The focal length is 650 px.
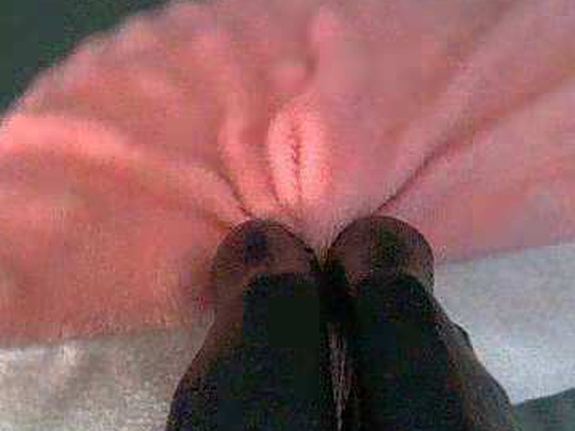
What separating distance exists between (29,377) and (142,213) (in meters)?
0.032

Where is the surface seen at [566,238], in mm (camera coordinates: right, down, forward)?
(49, 4, 115)

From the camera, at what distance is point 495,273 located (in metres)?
0.112

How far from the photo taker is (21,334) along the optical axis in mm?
94

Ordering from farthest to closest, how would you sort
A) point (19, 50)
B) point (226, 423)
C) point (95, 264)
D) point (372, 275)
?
point (19, 50)
point (95, 264)
point (372, 275)
point (226, 423)

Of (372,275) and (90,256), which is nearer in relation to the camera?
(372,275)

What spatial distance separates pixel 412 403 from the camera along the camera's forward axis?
60 mm

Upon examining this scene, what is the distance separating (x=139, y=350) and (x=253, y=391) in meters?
0.042

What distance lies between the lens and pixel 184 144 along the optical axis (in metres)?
0.118

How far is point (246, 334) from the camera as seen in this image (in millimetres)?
67

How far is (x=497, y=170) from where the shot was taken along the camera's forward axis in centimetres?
11.6

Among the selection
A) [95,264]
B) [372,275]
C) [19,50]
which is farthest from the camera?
[19,50]

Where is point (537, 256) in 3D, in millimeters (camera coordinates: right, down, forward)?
(43, 7, 113)

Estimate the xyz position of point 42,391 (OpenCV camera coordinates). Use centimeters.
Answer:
(-3.6, 2.6, 9.4)

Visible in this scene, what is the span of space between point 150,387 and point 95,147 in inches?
1.91

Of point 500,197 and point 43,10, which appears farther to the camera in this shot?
point 43,10

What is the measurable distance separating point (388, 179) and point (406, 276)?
0.106 ft

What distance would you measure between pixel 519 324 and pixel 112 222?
0.239 ft

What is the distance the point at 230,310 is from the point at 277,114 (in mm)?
52

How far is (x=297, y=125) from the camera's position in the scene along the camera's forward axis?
0.112 meters

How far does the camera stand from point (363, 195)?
104mm

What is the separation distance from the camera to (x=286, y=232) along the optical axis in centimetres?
9.3

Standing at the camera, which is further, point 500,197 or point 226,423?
point 500,197
